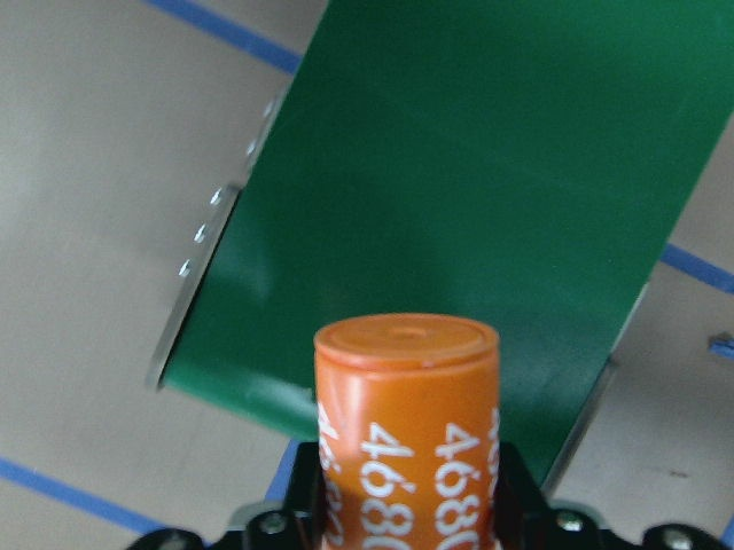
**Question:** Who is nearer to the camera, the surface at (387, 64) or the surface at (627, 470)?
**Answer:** The surface at (387, 64).

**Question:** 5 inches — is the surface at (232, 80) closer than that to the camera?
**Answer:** No.

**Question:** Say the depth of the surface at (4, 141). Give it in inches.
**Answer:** 9.8 inches.

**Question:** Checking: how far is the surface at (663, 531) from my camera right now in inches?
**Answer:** 4.2 inches.

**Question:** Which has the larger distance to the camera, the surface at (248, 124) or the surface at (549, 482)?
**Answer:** The surface at (248, 124).

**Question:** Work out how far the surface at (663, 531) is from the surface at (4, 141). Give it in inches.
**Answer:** 11.7 inches.

